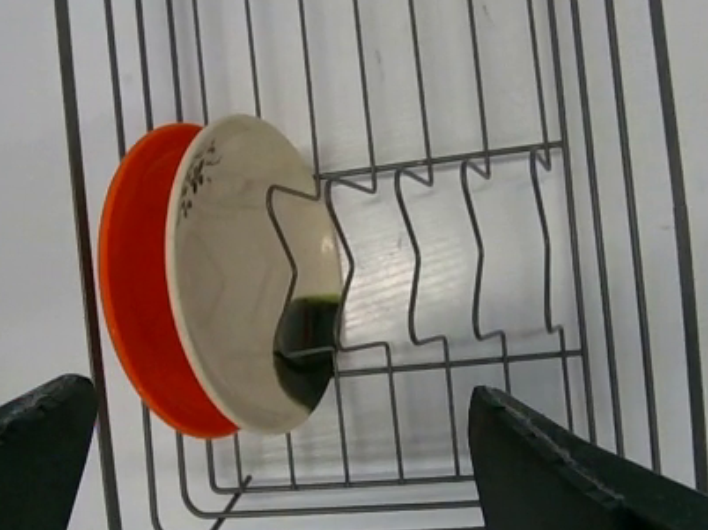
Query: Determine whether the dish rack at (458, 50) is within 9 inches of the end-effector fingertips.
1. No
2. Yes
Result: 1
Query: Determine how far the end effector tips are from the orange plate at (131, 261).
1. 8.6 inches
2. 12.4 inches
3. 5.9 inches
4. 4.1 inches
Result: 3
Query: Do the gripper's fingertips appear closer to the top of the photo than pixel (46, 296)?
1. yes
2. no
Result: 2
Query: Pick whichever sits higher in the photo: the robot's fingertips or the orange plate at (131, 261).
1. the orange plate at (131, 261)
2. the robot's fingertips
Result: 1
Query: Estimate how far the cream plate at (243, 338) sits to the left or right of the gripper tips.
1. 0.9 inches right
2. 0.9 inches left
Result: 2
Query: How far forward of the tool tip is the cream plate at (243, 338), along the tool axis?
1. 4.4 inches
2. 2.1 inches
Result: 1
